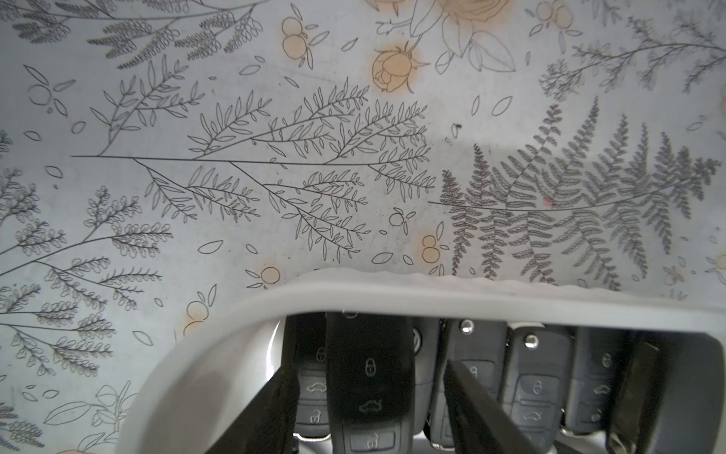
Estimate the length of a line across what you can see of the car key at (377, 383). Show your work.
Real size ≈ 3.3 cm
Edge pixels: (326, 383), (414, 383)
Apparent size = 414 - 326 = 88 px
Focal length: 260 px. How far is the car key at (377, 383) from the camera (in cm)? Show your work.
Distance from the camera = focal length * real size / apparent size = 260 * 3.3 / 88 = 9.8 cm
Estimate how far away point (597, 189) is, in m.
0.134
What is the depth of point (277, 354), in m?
0.121
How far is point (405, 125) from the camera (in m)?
0.122
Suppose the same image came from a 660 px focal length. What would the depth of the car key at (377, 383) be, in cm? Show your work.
Distance from the camera = focal length * real size / apparent size = 660 * 3.3 / 88 = 24.8 cm
